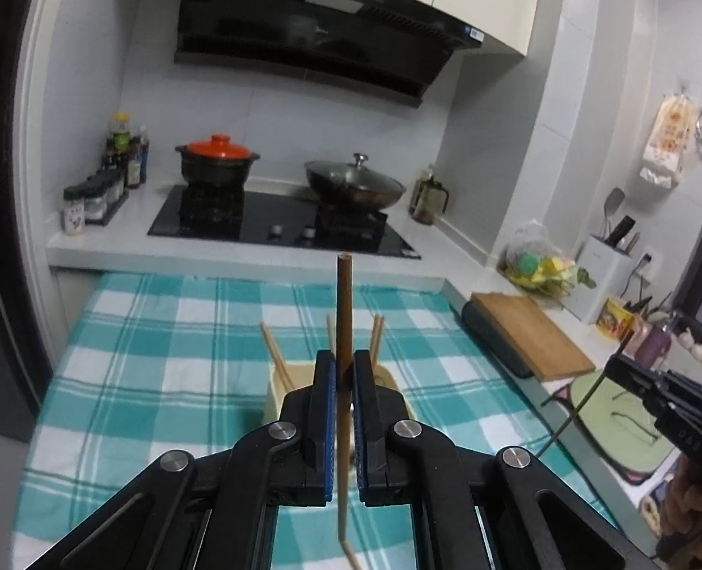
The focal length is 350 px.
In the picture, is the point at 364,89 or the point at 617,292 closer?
the point at 617,292

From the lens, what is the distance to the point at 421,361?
0.682 m

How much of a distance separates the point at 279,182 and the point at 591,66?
121.1 centimetres

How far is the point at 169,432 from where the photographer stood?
1.308 ft

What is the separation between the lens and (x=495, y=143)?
104.1 cm

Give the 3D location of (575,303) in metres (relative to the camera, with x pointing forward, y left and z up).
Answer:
(0.941, -0.709, -0.064)

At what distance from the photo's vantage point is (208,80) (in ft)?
3.185

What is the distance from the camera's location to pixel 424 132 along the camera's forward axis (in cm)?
129.8

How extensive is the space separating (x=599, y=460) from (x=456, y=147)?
1165 mm

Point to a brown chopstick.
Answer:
[344,305]

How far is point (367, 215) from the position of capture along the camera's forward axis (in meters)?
1.064

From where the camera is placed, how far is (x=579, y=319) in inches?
36.40

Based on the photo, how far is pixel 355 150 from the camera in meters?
1.265

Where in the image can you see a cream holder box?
(276, 395)

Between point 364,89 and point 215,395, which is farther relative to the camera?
point 364,89

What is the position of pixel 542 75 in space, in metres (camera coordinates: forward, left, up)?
(0.812, -0.594, 0.632)

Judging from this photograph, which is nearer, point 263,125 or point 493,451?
point 493,451

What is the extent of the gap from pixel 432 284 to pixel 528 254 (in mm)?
332

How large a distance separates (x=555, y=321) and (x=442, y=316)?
351 mm
